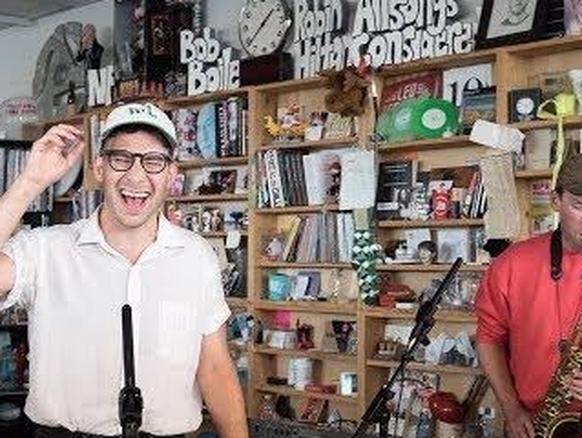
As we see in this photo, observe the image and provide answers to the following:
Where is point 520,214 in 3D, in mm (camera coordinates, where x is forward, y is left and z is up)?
(4940, -1014, 18)

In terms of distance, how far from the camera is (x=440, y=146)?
212 inches

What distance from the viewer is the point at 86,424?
2590mm

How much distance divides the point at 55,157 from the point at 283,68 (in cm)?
367

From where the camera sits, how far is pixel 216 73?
6.29 metres

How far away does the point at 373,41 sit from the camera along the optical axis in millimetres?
5587

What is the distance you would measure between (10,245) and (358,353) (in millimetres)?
3083

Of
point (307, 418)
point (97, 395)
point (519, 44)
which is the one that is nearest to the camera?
point (97, 395)

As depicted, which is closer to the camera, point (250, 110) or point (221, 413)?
point (221, 413)

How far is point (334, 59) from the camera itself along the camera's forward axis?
577 cm

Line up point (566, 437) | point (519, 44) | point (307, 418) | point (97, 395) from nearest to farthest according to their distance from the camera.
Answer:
1. point (97, 395)
2. point (566, 437)
3. point (519, 44)
4. point (307, 418)

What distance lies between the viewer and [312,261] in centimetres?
577

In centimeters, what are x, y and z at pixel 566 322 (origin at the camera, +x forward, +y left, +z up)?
(364, -90, -34)

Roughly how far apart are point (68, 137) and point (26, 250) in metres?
0.46

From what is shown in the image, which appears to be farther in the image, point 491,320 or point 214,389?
point 491,320

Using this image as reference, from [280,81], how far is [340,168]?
60 centimetres

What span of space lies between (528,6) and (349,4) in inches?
44.9

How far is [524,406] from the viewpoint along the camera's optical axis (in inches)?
147

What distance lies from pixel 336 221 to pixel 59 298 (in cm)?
314

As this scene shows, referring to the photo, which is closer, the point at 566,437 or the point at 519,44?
the point at 566,437

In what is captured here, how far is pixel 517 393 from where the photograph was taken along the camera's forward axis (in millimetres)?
3770

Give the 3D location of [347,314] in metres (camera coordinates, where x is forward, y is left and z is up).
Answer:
(5.70, -0.29, -0.50)

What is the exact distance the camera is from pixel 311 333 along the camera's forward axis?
19.3 feet
